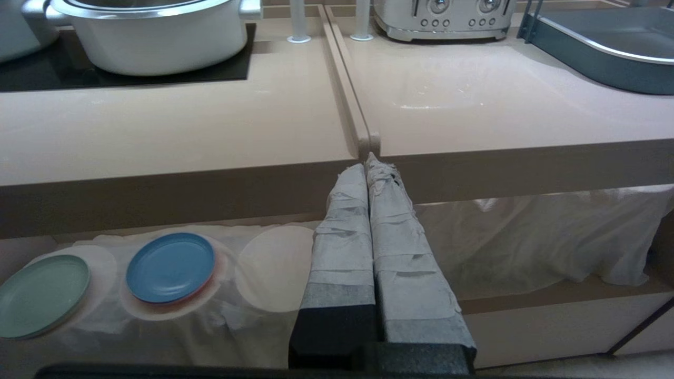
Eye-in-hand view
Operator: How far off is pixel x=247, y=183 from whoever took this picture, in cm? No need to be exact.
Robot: 44
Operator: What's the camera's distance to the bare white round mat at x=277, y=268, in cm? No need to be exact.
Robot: 79
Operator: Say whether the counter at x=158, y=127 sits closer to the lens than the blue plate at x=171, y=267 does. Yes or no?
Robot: Yes.
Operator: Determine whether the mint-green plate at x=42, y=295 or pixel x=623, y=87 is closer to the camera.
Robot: pixel x=623, y=87
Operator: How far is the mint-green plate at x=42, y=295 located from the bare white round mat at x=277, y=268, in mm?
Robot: 509
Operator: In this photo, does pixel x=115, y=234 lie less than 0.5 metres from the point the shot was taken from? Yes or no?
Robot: No.
